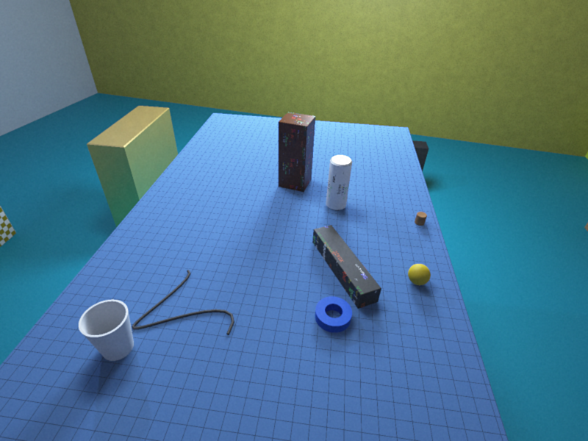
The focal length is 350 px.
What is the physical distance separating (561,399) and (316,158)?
1.359 metres

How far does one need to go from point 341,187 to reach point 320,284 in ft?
0.875

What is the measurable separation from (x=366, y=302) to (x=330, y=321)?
0.088m

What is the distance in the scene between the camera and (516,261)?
79.36 inches

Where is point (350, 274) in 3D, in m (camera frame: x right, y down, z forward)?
(0.109, 0.103, 0.677)

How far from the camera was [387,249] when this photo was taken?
31.36 inches

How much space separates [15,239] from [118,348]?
201.4cm

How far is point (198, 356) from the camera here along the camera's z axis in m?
0.577

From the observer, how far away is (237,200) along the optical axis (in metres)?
0.935

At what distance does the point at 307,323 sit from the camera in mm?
633

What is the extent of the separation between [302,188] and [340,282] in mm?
342

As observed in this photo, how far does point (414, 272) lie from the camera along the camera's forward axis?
2.276ft

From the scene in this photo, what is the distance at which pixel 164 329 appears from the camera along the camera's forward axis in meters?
0.616

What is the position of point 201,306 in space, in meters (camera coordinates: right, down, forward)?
(-0.173, 0.159, 0.658)

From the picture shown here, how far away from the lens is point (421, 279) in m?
0.688

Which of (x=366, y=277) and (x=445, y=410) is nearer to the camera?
(x=445, y=410)

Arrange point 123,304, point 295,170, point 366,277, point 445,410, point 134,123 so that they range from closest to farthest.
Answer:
1. point 445,410
2. point 123,304
3. point 366,277
4. point 295,170
5. point 134,123

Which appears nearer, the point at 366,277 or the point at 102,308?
the point at 102,308

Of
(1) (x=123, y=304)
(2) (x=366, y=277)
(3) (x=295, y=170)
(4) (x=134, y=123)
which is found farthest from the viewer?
(4) (x=134, y=123)

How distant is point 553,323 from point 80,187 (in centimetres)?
294.5

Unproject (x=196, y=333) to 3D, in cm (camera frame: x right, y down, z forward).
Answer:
(-16.8, 19.5, 61.2)

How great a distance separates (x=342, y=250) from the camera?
0.731 m
